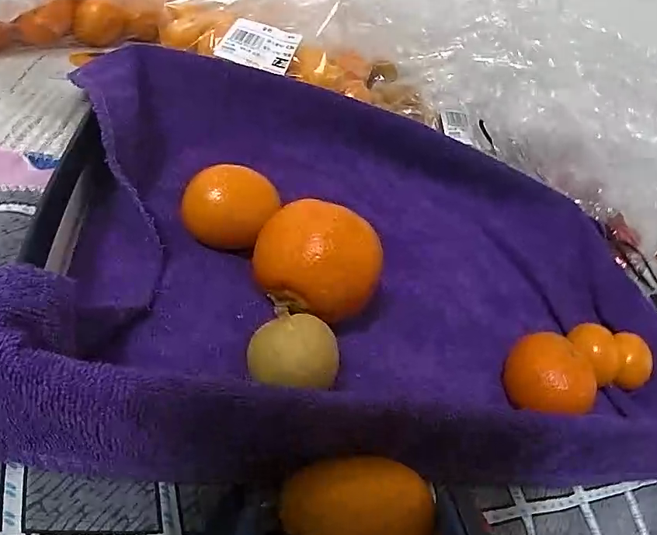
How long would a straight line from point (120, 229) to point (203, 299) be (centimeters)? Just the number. 4.0
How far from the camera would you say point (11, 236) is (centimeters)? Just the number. 14.2
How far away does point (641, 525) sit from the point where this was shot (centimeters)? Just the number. 16.9
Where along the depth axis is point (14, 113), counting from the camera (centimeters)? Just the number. 20.0
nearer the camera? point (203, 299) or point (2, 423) point (2, 423)
